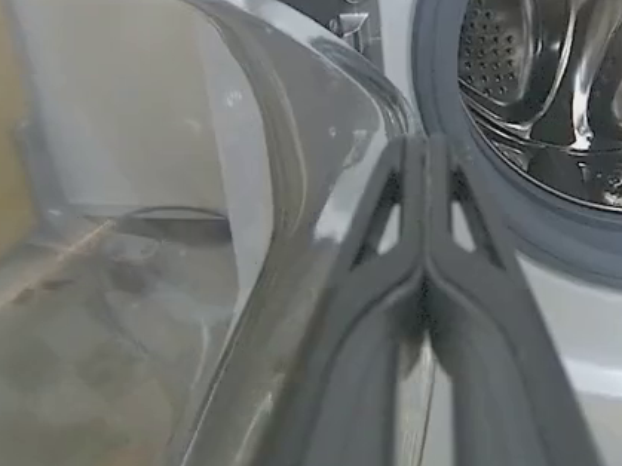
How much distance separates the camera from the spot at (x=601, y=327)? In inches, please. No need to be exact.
20 inches
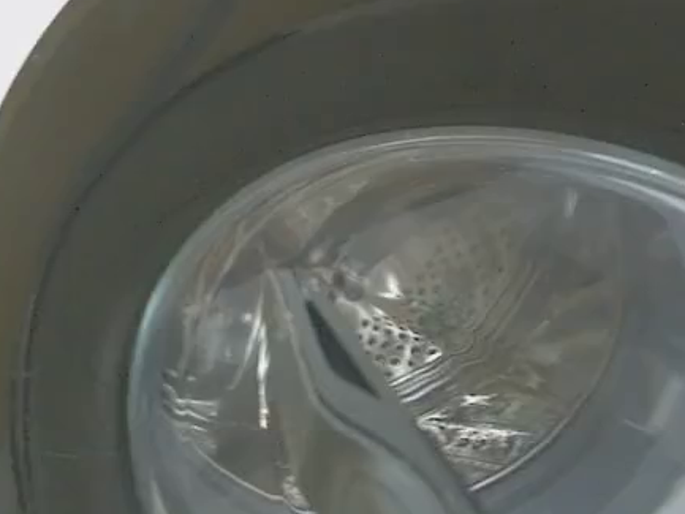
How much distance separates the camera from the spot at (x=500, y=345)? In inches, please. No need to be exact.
19 inches
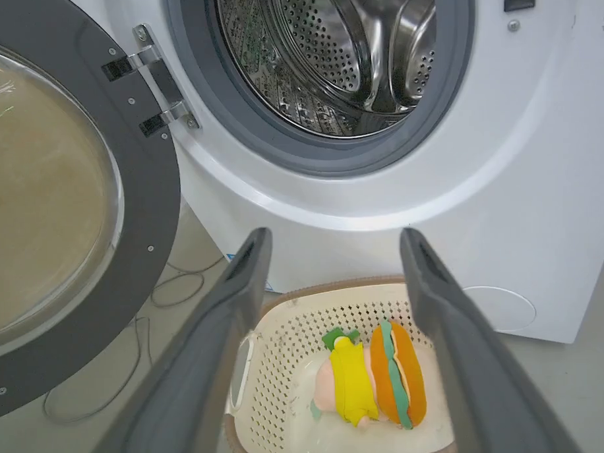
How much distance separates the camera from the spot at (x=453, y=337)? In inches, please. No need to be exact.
3 inches
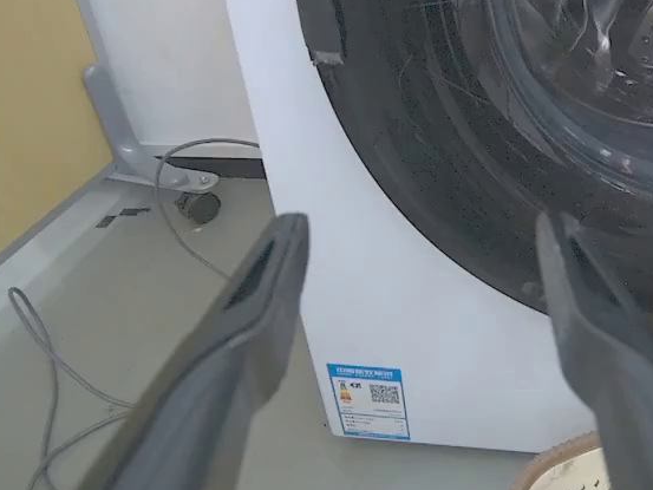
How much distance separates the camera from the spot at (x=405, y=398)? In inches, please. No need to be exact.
21 inches
